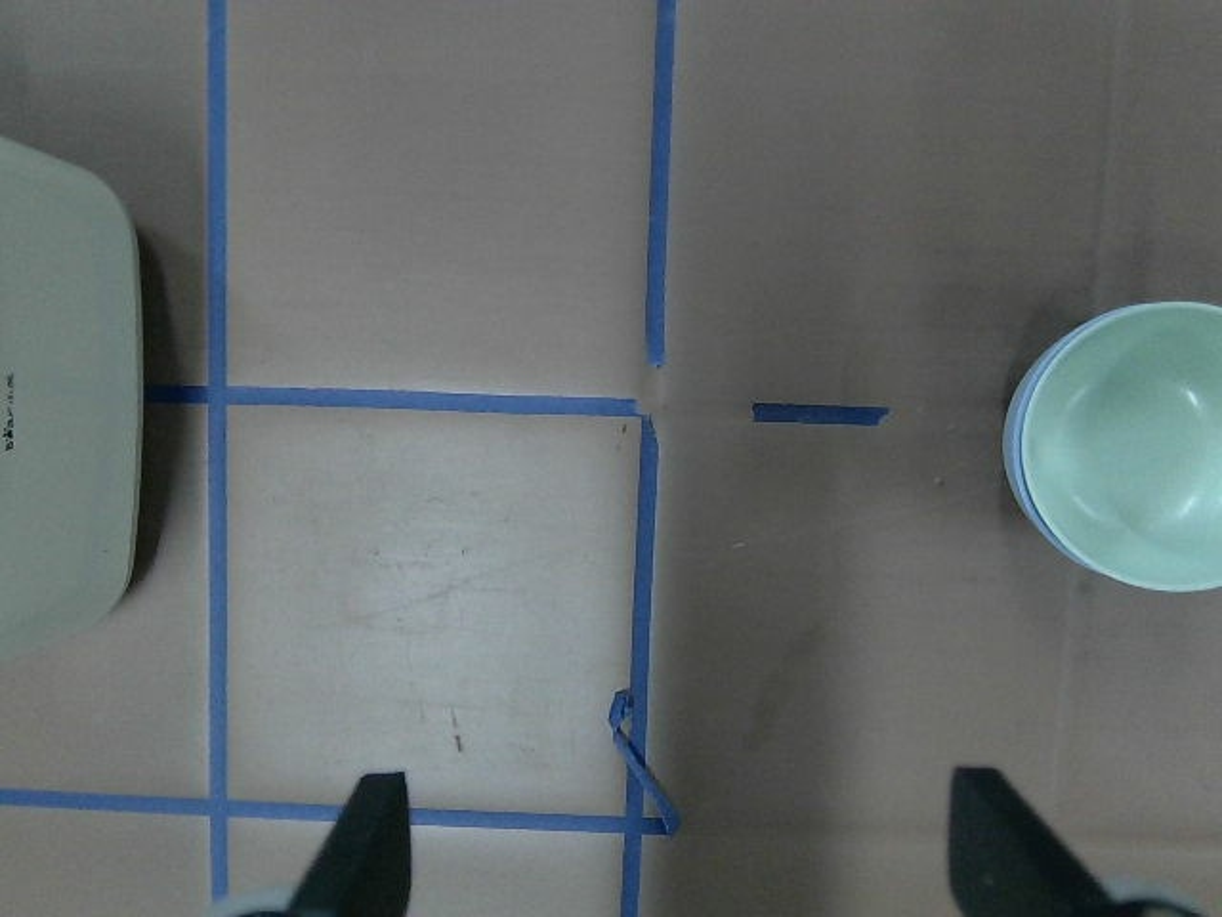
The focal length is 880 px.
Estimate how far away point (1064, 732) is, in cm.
49.7
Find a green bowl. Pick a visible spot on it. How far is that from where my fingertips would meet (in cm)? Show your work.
Where the fingertips would meet: pixel (684, 779), depth ≈ 16.0 cm
Green bowl: pixel (1121, 425), depth ≈ 47.3 cm
Ahead = object depth - fingertip depth = 47.3 - 16.0 = 31.3 cm
Right of the fingertips ≈ 25.8 cm
Down from the fingertips ≈ -7.6 cm
Total distance = sqrt(ahead^2 + right^2 + down^2) = sqrt(31.3^2 + 25.8^2 + (-7.6)^2) = 41.3 cm
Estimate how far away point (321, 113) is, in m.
0.474
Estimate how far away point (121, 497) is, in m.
0.456
